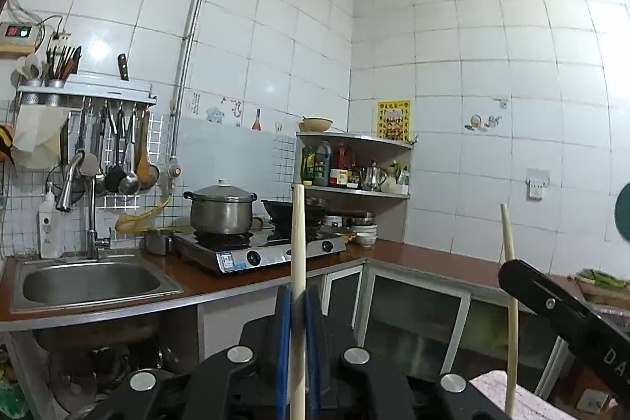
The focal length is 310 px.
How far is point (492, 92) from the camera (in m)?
1.490
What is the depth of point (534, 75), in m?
1.284
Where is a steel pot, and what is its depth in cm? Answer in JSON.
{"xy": [219, 208], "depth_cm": 109.2}
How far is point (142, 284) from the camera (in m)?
0.874
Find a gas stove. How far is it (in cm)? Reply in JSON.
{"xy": [270, 246], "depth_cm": 114.7}
